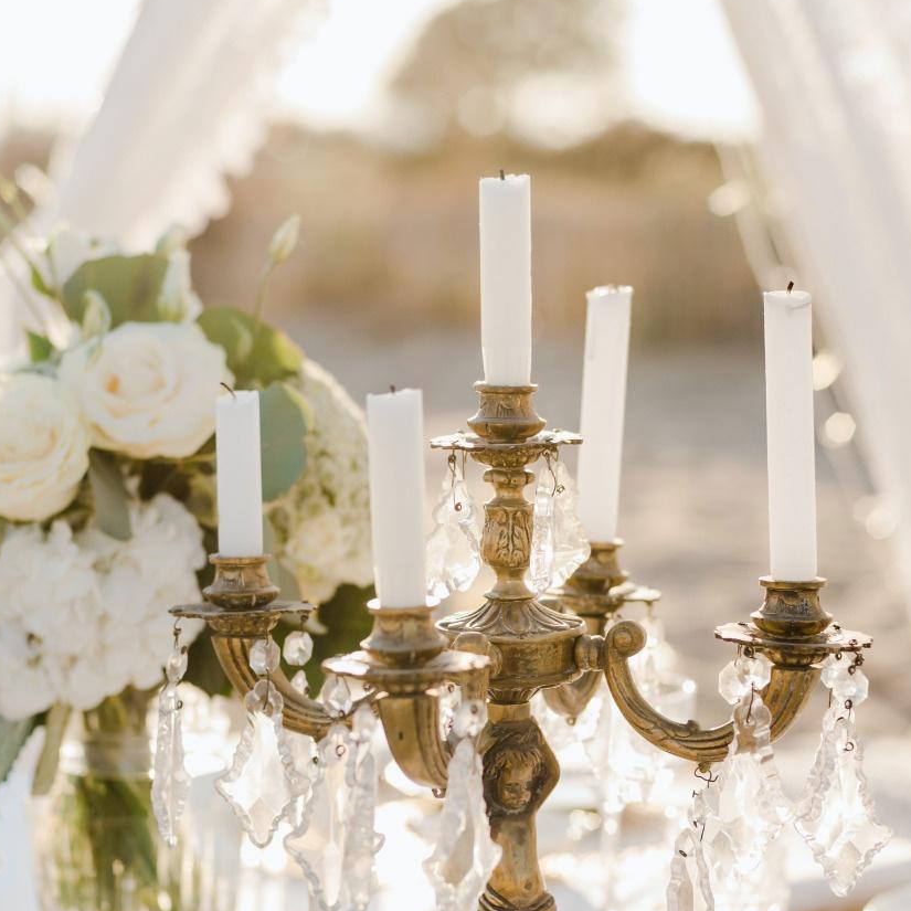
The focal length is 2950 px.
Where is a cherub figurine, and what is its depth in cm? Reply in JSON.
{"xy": [515, 882], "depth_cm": 127.9}
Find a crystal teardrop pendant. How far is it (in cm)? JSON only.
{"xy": [322, 856], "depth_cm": 118.0}
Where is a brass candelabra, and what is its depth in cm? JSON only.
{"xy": [510, 660], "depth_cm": 123.8}
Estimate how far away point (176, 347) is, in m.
1.49
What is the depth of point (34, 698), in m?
1.52
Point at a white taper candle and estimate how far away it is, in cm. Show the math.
Pixel: (788, 434)
Edges: (785, 293), (793, 579)
Size in pixels = √((793 - 785)² + (579 - 293)²) = 286 px
Actual size ≈ 11.6 cm
Distance from the camera = focal length · actual size / size in pixels = 2950 · 11.6 / 286 = 119.7 cm
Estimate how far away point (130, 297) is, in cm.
156.4
